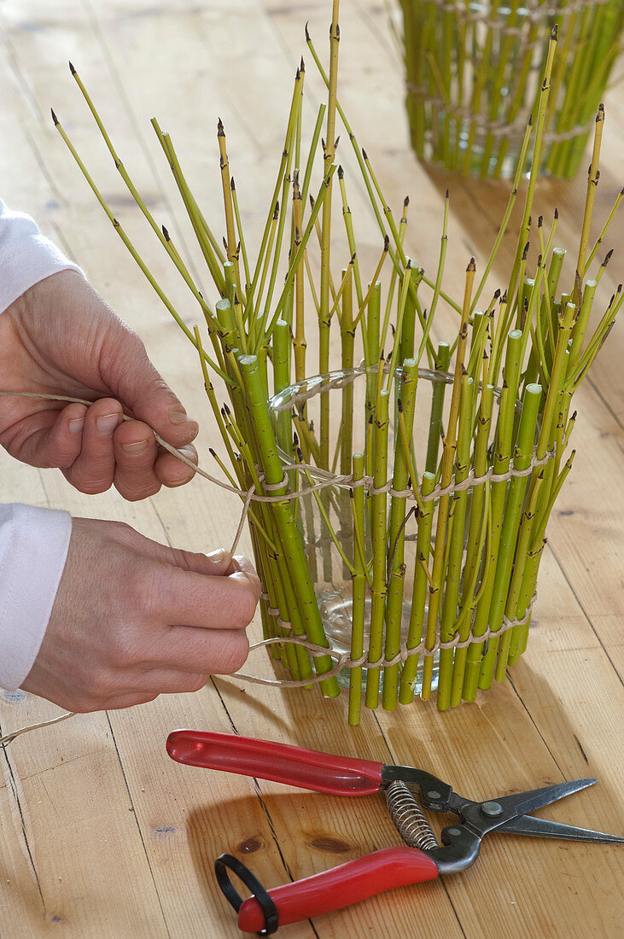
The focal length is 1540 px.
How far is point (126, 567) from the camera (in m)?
0.578
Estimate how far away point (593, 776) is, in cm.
64.9
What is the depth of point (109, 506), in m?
0.798
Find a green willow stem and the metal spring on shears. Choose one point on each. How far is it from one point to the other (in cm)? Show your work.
Green willow stem: at (397, 536), depth ≈ 62.2 cm
Metal spring on shears: at (409, 817), depth ≈ 61.2 cm
Difference in the image plane ≈ 11.1 cm
Depth difference = 62.2 - 61.2 = 1.0 cm
Straight-line distance = sqrt(difference in the image plane^2 + depth difference^2) = sqrt(11.1^2 + 1.0^2) = 11.1 cm
